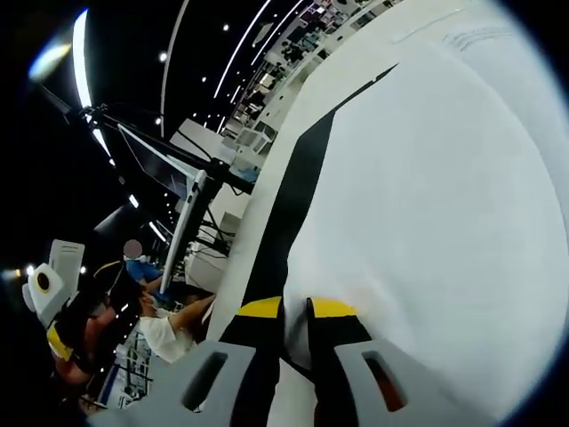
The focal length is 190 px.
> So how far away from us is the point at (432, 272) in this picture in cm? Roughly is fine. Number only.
6
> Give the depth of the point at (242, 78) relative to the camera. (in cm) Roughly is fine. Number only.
422
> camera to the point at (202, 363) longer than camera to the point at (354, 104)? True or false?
false
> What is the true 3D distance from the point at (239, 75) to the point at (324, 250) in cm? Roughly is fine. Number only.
595
